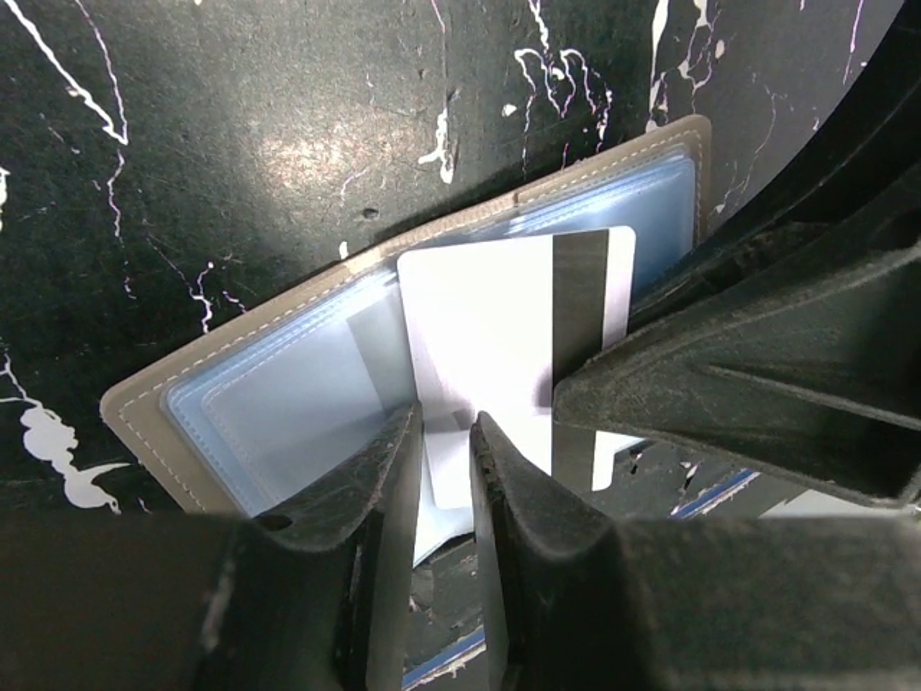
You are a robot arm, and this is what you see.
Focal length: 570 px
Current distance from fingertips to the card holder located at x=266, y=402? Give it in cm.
4.6 centimetres
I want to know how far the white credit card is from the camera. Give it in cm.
13.6 centimetres
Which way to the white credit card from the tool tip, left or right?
right
